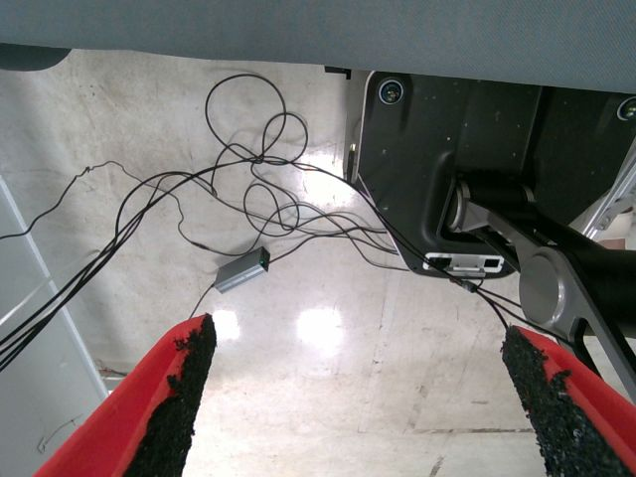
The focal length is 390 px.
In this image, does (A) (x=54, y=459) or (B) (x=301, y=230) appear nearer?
(A) (x=54, y=459)

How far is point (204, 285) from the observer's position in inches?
59.81

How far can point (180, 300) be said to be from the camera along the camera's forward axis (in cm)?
156.5

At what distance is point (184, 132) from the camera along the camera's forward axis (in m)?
1.132

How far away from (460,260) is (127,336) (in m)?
1.458

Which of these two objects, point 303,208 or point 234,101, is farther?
point 303,208

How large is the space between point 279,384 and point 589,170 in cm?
161.3

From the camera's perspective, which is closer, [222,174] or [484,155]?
[484,155]

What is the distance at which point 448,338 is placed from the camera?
5.699 ft

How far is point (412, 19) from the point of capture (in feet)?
0.614

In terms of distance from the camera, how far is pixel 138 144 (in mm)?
1152

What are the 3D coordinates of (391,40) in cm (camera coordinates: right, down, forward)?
(3.3, -10.2, 19.3)

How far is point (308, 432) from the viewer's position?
7.407ft

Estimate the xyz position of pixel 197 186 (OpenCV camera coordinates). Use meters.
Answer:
(-0.412, -0.181, 1.249)

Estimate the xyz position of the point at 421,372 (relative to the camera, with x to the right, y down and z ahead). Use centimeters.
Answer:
(47.9, 64.0, 189.7)

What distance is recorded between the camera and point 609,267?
0.497 meters

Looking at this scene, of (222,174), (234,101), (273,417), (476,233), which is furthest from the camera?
(273,417)

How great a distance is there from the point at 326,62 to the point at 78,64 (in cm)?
112.3

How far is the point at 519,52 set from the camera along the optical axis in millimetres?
197

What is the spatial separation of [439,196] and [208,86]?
687mm

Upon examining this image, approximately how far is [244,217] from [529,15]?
119.4 centimetres

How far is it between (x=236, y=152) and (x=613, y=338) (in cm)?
102.5

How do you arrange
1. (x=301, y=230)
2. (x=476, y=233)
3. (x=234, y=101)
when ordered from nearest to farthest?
(x=476, y=233) < (x=234, y=101) < (x=301, y=230)
